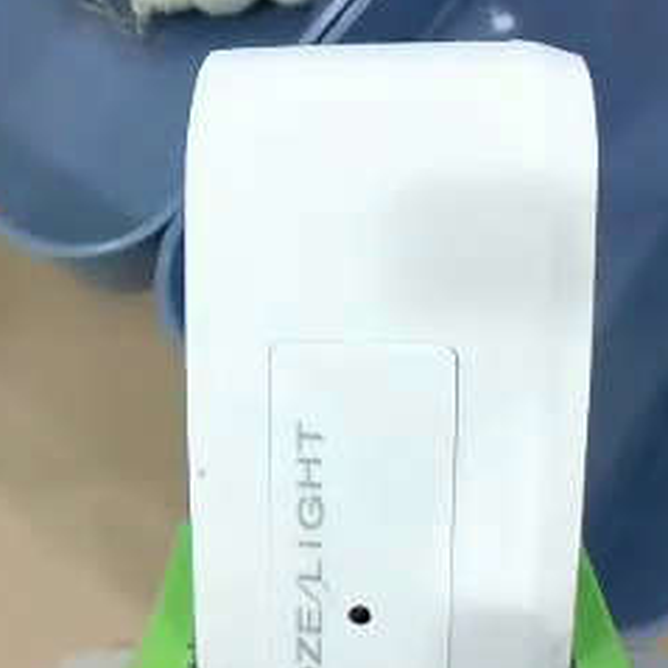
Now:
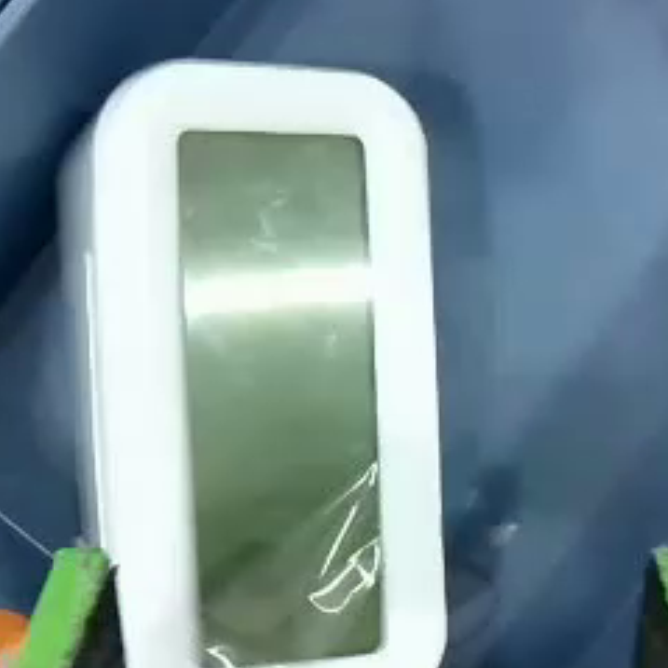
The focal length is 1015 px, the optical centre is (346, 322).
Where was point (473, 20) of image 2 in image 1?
hidden
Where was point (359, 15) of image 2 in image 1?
hidden
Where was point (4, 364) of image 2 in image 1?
hidden
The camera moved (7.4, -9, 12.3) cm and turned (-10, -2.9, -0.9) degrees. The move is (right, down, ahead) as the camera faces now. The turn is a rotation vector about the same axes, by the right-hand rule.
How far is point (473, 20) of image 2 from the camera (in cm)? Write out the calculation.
Same point in image 1: hidden, so can't triangulate
Depth ≈ 25.9 cm
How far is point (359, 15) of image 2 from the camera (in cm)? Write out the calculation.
Same point in image 1: hidden, so can't triangulate
Depth ≈ 25.9 cm
